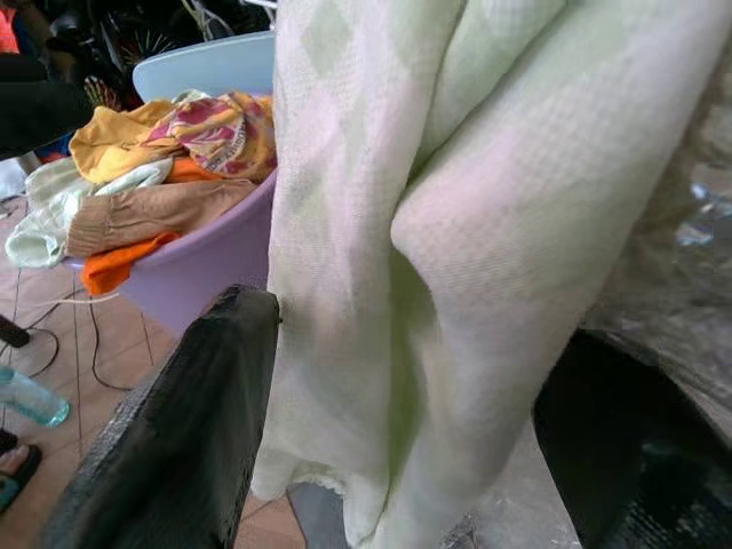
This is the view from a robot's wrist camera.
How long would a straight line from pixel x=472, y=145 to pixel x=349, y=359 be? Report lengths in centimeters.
Roughly 5 cm in a straight line.
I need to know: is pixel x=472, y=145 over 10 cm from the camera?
no
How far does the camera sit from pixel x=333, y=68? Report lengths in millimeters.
Estimated at 85 mm.
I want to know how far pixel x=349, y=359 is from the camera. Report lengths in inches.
I'd estimate 4 in.
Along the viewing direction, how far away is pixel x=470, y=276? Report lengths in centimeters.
The camera is 6 cm from pixel x=470, y=276.
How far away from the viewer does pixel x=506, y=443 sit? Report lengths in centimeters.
Looks like 8 cm.
